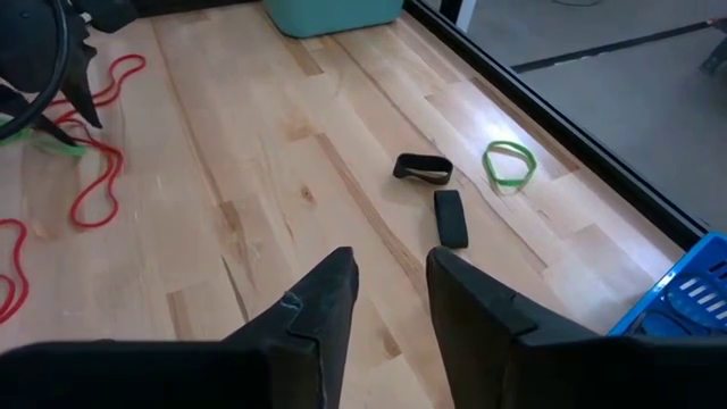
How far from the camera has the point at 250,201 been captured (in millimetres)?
319

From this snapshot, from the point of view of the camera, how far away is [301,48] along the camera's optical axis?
47.3 cm

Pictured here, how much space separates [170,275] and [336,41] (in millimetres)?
363

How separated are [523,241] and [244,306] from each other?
23.2 centimetres

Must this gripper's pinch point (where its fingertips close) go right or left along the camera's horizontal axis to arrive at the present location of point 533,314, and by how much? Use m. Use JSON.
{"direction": "right", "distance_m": 0.021}

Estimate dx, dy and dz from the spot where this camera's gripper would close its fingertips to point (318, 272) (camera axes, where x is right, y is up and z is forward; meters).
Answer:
(-0.021, 0.002, -0.023)

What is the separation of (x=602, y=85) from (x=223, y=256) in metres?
2.40

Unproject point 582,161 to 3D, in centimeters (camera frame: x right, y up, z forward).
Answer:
(23.1, 4.1, 38.4)

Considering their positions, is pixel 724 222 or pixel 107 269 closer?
pixel 107 269

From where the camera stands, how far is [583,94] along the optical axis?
6.491 feet

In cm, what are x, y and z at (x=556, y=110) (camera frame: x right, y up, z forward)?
(21.6, 10.0, 41.0)

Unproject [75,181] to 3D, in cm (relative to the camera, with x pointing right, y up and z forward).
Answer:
(-24.6, 1.7, 31.6)

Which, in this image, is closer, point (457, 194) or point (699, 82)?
point (457, 194)

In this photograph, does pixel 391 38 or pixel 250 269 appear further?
pixel 391 38

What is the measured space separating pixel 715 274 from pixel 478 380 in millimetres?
313

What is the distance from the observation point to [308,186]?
0.33m

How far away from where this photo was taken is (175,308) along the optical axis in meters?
0.26

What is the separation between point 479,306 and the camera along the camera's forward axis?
7.1 cm

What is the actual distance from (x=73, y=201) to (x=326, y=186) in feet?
0.69

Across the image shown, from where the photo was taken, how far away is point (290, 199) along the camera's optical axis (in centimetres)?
32.4

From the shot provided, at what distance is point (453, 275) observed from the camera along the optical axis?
0.278ft

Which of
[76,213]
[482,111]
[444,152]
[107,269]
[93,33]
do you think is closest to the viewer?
[107,269]

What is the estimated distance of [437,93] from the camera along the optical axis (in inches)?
17.25

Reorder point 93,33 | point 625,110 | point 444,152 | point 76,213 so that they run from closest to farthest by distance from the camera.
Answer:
point 76,213, point 444,152, point 93,33, point 625,110

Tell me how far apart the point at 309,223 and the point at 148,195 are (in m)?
0.14

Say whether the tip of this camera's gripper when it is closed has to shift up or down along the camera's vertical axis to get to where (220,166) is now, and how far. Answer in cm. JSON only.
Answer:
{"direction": "up", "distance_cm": 5.0}

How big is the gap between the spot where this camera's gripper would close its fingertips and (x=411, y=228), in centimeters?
20.9
